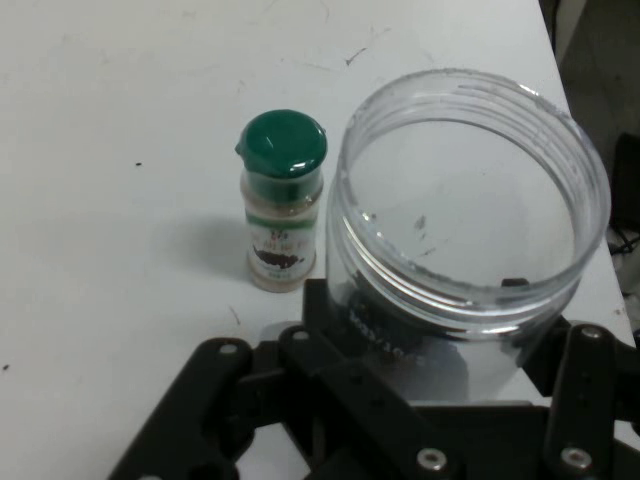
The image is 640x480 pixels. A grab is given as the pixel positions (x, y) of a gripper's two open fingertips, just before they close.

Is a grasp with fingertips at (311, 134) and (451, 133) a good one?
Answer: No

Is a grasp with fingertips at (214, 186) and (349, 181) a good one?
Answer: Yes

